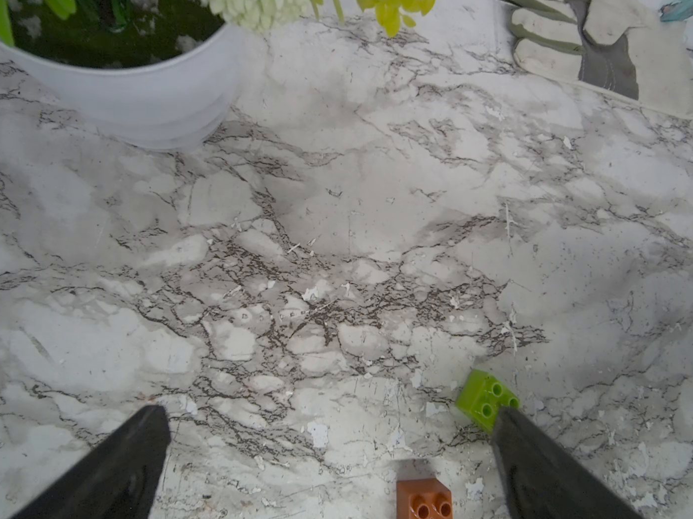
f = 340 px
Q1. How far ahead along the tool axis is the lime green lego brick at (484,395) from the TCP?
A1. Approx. 10.4 cm.

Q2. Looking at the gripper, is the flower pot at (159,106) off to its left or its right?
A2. Left.

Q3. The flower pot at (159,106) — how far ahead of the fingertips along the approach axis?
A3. Approx. 11.0 cm.

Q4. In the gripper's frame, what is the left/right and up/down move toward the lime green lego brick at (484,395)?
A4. 11.6 cm to the right, 12.1 cm down.

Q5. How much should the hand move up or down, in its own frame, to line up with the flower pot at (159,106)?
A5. 6.5 cm up.

